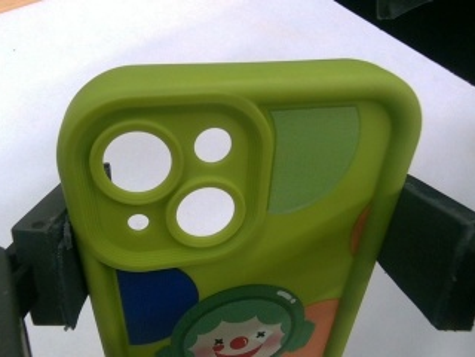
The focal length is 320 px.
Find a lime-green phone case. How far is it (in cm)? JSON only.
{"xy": [244, 286], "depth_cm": 7.9}
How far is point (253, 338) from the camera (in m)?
0.089
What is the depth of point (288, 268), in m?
0.078
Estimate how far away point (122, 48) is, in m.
0.311
